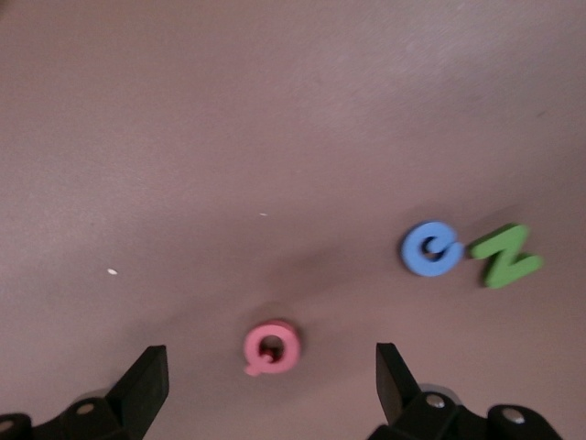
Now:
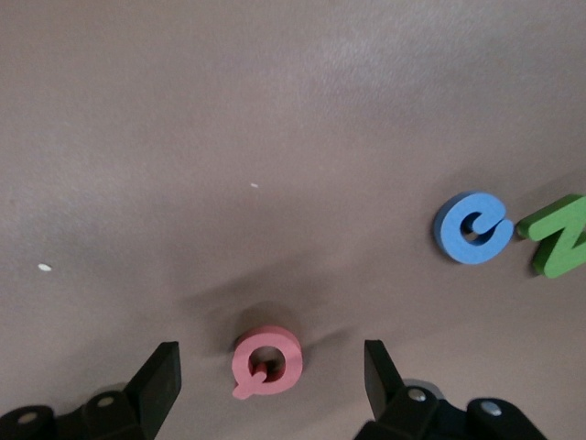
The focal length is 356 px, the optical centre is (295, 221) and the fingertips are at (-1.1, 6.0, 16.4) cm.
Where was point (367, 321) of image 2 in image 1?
[350, 319]
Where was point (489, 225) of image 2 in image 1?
[443, 246]
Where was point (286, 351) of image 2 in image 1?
[287, 340]
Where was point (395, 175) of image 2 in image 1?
[369, 207]
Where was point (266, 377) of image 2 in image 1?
[272, 359]
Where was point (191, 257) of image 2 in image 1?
[216, 266]
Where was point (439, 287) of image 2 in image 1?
[405, 293]
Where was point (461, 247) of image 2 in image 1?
[421, 263]
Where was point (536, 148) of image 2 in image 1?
[481, 186]
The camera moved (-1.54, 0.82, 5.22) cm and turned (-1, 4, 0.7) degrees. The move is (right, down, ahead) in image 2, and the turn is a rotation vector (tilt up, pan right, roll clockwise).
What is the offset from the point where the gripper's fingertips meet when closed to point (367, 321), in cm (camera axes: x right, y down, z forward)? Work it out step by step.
Match in image 1: (350, 319)
Lens distortion: small
Corrected for the turn = (350, 319) rotated by (1, -4, -0.7) degrees = (326, 311)
Shift in x = 326 - 367 = -41 px
Pixels from centre = 326 - 295 = 31 px
Depth = (focal length × move right - pixels from centre × move ahead) / shift = (356 × (-1.54) - 31 × 5.22) / (-41) = (-548.24 - 161.82) / (-41) = -710.06 / (-41) = 17.3 cm
Right of the camera = (x - centre x) × depth / focal length = (367 - 295) × 17.3 / 356 = 3.5 cm
Down from the camera = (y - centre y) × depth / focal length = (321 - 221) × 17.3 / 356 = 4.9 cm
From the fingertips = (right, down, depth) - fingertips = (3.5, 4.9, 17.3) - (-1.1, 6.0, 16.4) = (4.6, -1.1, 0.9) cm
If I closed now, would that point be between the fingertips? maybe
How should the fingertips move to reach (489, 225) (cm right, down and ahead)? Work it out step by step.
Match in image 1: (443, 246)
Lens distortion: small
Corrected for the turn = (443, 246) rotated by (1, -4, -0.7) degrees = (415, 238)
Shift in x = 415 - 489 = -74 px
Pixels from centre = 415 - 295 = 120 px
Depth = (focal length × move right - pixels from centre × move ahead) / shift = (356 × (-1.54) - 120 × 5.22) / (-74) = (-548.24 - 626.4) / (-74) = -1174.64 / (-74) = 15.9 cm
Right of the camera = (x - centre x) × depth / focal length = (489 - 295) × 15.9 / 356 = 8.7 cm
Down from the camera = (y - centre y) × depth / focal length = (225 - 221) × 15.9 / 356 = 0.2 cm
From the fingertips = (right, down, depth) - fingertips = (8.7, 0.2, 15.9) - (-1.1, 6.0, 16.4) = (9.8, -5.8, -0.5) cm
If I closed now, would that point be between the fingertips? no
